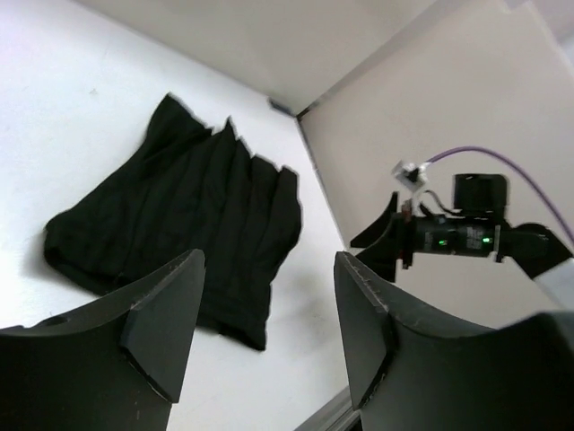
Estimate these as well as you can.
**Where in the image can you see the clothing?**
(x=180, y=225)

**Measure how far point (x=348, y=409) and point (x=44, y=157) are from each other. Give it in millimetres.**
606

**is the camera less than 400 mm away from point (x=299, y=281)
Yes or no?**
no

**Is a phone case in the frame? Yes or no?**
no

